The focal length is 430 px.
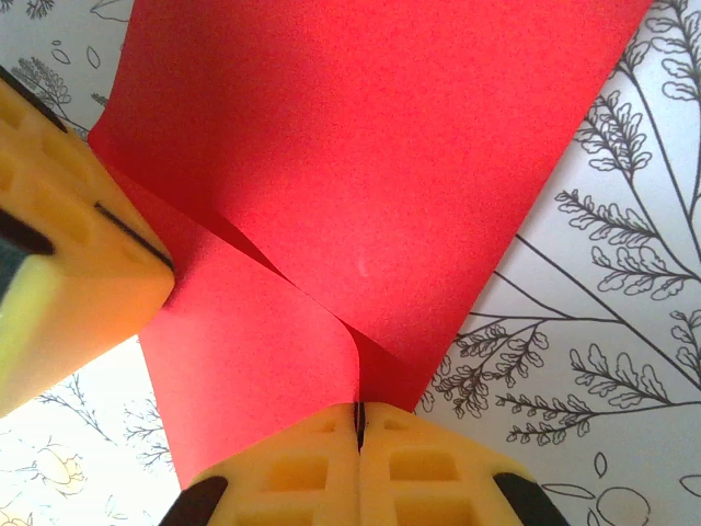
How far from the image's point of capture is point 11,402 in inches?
2.56

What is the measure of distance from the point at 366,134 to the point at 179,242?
49mm

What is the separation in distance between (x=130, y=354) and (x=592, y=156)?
0.116 meters

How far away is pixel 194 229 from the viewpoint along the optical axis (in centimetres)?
9.8

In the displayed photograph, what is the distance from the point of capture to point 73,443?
0.122 meters

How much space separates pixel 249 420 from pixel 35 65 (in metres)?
0.105

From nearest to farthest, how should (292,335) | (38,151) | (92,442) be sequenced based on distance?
(38,151), (292,335), (92,442)

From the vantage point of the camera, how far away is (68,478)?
0.125 metres

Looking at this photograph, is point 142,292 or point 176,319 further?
point 176,319

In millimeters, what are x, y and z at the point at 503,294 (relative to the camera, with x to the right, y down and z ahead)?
(29, 6, 83)

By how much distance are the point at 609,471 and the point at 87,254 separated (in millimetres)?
100

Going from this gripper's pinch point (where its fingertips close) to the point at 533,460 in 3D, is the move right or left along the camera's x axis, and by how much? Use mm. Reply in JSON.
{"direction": "right", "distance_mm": 35}

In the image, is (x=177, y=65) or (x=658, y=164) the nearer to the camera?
(x=658, y=164)

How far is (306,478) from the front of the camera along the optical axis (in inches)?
2.84

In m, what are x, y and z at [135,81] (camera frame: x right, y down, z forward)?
(-0.051, -0.043, 0.100)

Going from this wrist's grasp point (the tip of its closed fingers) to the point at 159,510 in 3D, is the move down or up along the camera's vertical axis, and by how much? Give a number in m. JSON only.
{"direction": "down", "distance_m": 0.032}

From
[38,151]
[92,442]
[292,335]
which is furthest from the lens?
[92,442]

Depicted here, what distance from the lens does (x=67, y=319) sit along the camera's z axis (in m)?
0.063

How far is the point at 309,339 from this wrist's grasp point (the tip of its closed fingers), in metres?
0.022

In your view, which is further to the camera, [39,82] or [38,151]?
[39,82]

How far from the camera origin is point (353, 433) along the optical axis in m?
0.076

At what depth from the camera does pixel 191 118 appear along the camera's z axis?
96 mm

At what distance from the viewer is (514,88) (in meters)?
0.077

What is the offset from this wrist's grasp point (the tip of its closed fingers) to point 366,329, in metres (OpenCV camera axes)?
(0.001, -0.022, -0.003)

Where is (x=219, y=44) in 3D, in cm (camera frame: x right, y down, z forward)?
(-2.9, -4.7, 9.2)
